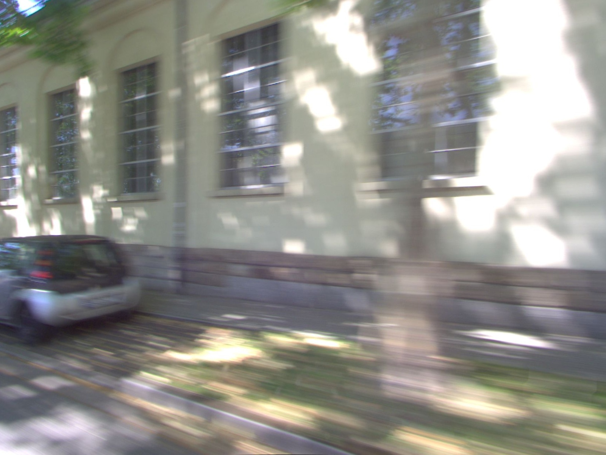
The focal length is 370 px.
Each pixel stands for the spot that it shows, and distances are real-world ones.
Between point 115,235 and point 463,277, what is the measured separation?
28.1 feet

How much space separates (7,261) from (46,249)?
946mm

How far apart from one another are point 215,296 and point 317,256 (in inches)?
103

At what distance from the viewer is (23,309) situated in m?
4.93

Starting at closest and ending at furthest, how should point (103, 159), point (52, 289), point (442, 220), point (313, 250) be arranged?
point (442, 220), point (52, 289), point (313, 250), point (103, 159)

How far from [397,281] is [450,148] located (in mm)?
1113

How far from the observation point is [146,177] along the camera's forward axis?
9.56 meters

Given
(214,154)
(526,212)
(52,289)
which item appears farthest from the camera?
(214,154)

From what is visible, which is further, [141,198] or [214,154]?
[141,198]

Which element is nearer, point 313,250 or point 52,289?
point 52,289

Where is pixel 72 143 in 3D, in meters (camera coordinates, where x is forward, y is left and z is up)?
(11.05, 7.07, 2.47)

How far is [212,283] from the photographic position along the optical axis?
26.3 feet

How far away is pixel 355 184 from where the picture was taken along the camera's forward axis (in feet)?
21.6

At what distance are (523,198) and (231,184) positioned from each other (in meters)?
5.58

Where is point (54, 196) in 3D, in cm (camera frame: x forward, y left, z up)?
(1158, 803, 95)

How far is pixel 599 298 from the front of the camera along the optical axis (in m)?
4.98

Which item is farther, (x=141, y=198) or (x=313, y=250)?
(x=141, y=198)

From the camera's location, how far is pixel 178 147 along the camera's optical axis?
860cm

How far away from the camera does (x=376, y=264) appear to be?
6306 millimetres

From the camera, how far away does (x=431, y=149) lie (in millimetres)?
3022

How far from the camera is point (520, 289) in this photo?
537cm

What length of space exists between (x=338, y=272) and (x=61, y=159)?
10652 mm

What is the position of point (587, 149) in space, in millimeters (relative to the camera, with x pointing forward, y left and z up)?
(5124, -3713, 969)
